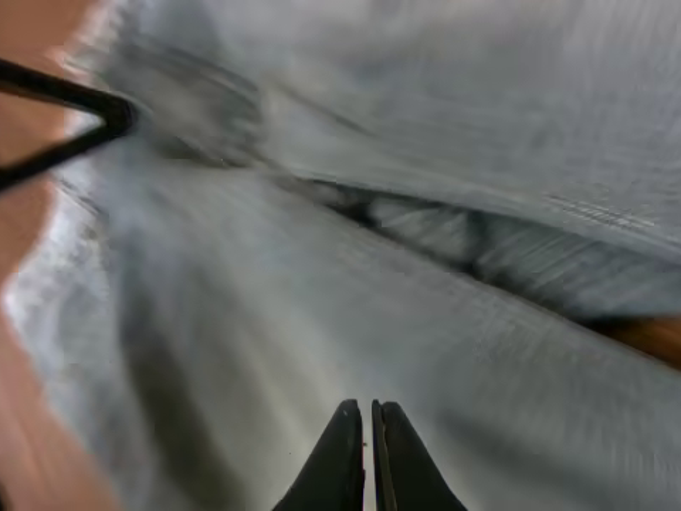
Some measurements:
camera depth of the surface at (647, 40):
10 cm
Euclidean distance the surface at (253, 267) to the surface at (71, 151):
10 cm
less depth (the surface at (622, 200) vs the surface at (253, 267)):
the surface at (622, 200)
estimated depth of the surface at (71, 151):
21 cm
